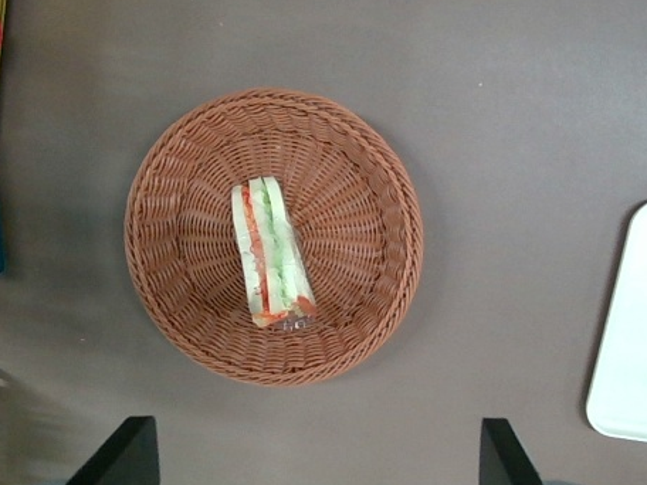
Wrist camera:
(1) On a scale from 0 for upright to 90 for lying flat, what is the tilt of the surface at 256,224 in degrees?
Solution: approx. 47 degrees
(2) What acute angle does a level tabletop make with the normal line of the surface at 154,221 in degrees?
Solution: approx. 29 degrees
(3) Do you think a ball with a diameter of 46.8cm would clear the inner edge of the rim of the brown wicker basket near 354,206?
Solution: no
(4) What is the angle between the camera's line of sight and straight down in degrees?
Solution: approx. 12 degrees
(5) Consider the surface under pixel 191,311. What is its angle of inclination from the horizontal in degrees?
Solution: approx. 52 degrees
